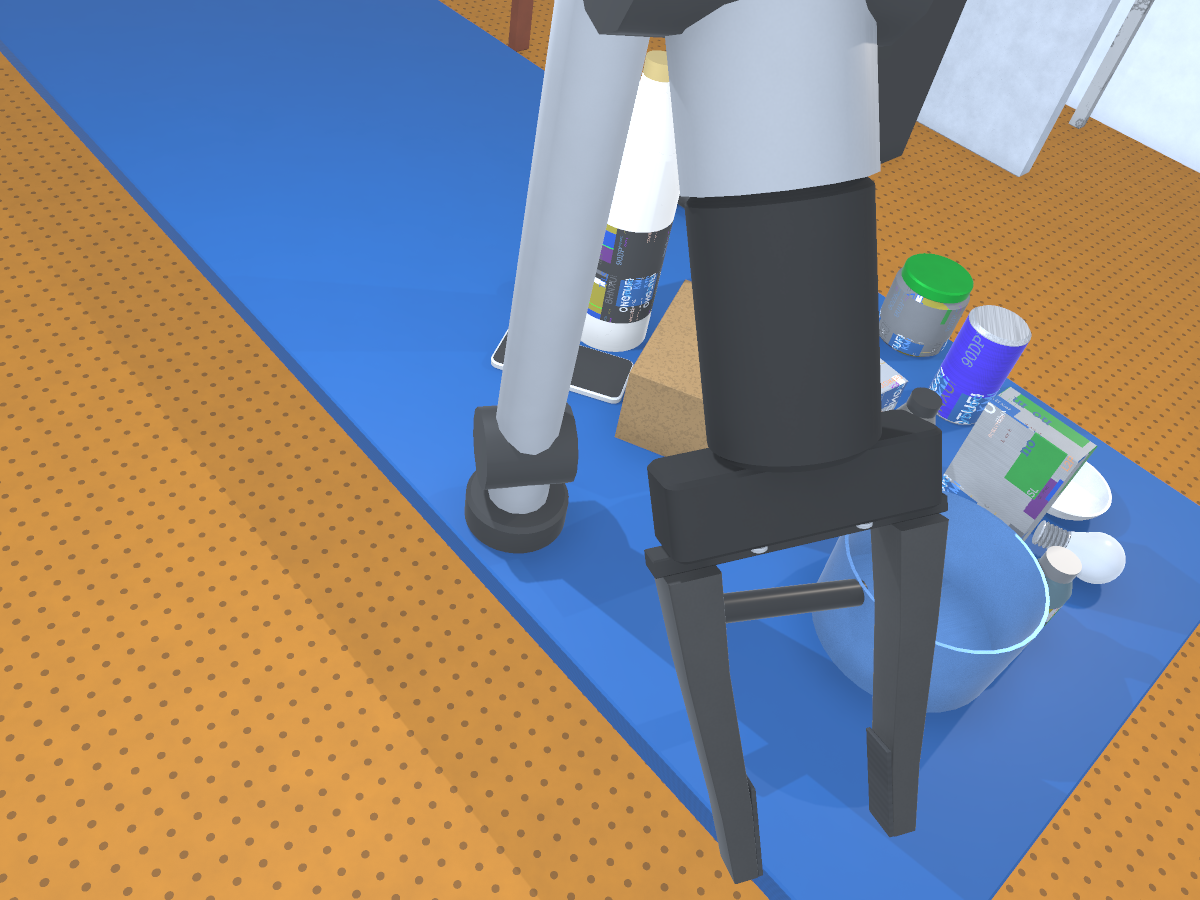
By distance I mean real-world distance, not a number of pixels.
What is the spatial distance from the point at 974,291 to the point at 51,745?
2189mm

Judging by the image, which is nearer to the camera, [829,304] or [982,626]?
[829,304]

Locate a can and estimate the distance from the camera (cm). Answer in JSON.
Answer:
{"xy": [979, 362], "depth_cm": 97.1}

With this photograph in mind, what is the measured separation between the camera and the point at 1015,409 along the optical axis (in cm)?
79.7

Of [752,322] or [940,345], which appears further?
[940,345]

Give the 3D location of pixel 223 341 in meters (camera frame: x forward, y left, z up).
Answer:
(1.824, 0.740, 0.213)

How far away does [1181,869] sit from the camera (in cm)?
136.1

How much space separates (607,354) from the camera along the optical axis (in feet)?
3.321

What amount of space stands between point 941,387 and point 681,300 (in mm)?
308

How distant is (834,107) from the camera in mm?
222

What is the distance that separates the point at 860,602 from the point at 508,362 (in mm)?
331

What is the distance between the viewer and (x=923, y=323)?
106.9cm

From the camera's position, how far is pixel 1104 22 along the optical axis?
2.552 meters

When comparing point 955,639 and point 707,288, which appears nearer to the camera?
point 707,288

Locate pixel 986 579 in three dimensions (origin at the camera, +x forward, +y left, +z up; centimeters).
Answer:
(83.0, -34.6, -11.6)

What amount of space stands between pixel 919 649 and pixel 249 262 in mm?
933

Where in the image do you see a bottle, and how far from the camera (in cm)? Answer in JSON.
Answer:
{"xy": [637, 219], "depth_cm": 90.9}

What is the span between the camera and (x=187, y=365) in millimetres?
1763

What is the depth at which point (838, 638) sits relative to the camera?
2.536 feet
